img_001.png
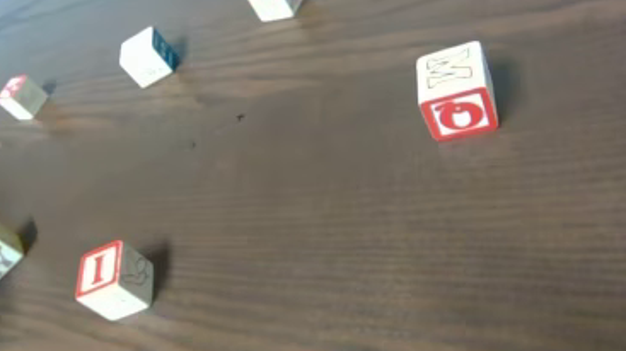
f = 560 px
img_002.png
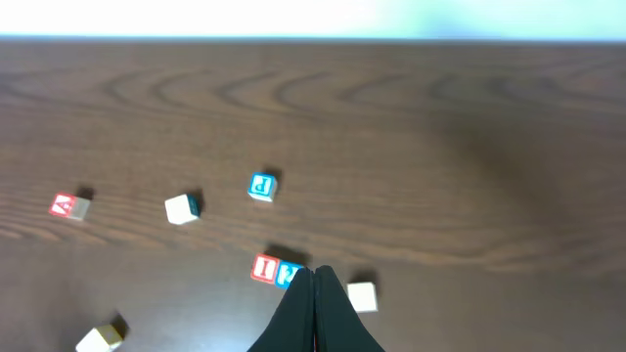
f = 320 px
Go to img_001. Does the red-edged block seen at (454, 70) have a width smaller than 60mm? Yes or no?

yes

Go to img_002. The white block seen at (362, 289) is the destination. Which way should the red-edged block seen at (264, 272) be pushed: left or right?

right

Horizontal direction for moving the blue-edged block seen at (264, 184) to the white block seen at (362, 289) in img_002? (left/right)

right

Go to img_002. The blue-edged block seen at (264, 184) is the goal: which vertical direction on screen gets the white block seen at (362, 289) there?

up

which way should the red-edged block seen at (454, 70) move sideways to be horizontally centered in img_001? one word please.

left

